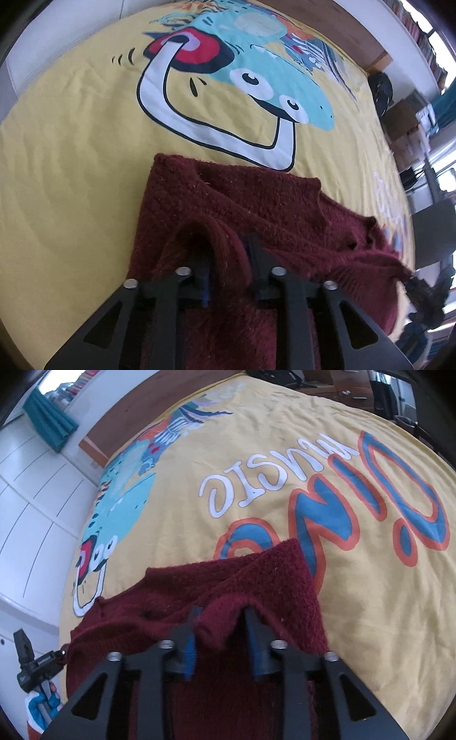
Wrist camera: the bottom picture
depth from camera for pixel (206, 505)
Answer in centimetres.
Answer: 25.6
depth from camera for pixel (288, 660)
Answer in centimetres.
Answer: 6.4
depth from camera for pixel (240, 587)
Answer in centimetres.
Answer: 14.6
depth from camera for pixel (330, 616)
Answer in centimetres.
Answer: 12.3
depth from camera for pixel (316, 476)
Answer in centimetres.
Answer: 18.8
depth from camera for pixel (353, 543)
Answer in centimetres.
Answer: 13.3
